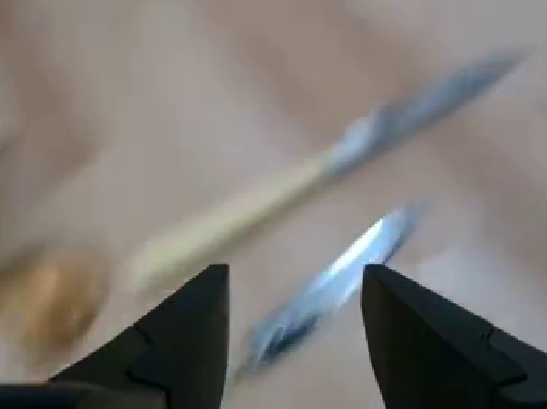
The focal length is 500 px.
Distance from the claw tips to the silver knife blade at x=288, y=326 is estimated at 12.3cm.
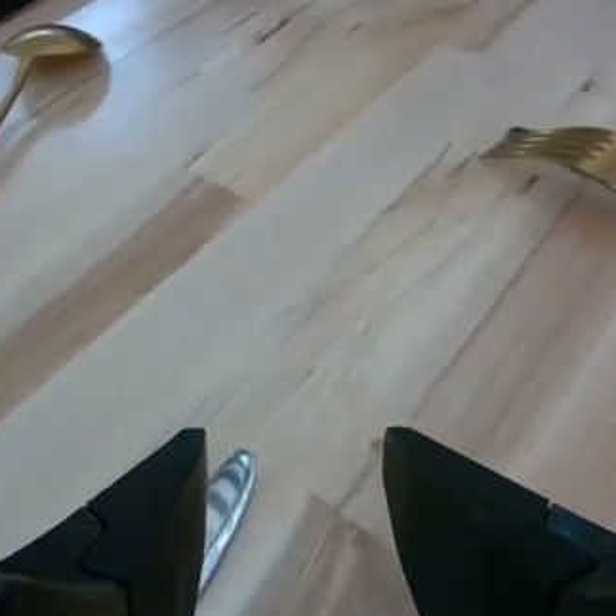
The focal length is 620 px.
Distance from the claw tips to the gold spoon at x=50, y=39 is estimated at 28.7cm.
